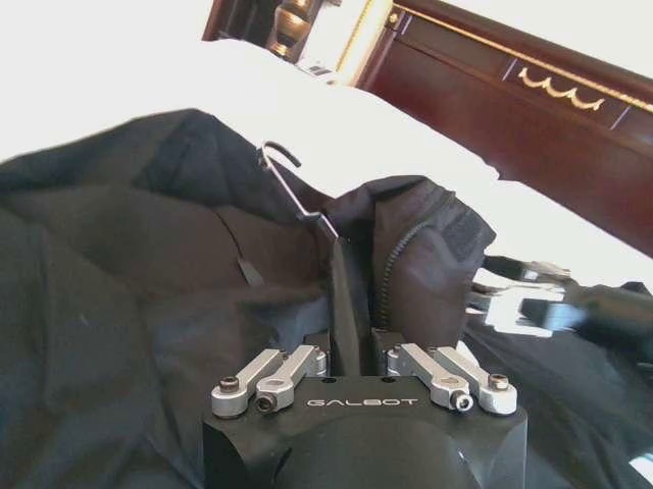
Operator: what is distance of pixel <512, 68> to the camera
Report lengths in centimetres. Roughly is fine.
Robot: 172
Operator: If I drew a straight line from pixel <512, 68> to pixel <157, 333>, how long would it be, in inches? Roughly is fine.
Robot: 76
